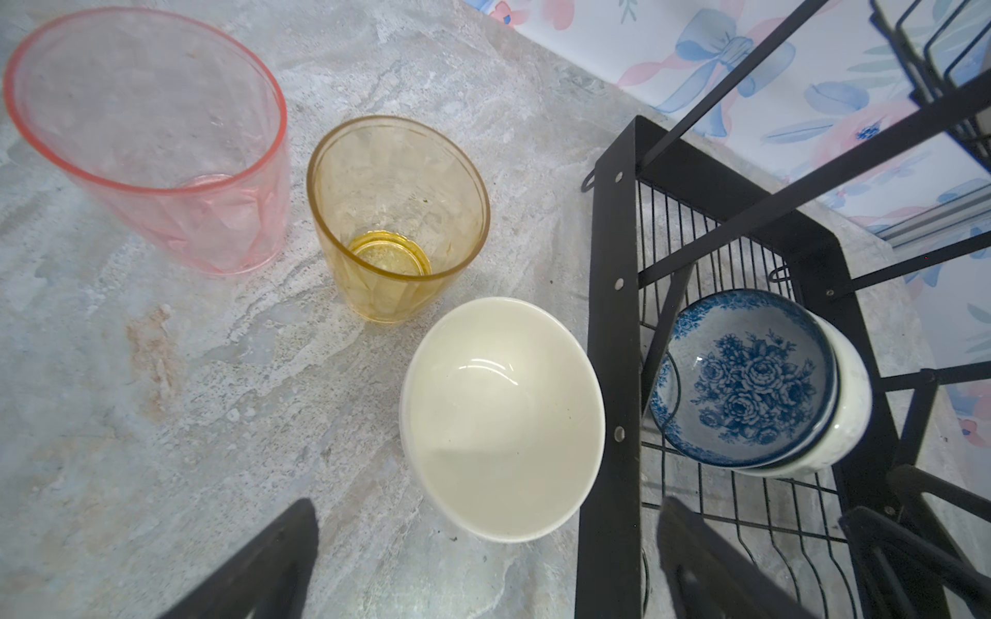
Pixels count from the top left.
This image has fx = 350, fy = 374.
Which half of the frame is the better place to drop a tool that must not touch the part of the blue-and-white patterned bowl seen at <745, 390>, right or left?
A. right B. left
B.
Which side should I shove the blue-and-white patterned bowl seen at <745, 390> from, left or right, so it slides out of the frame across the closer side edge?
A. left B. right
A.
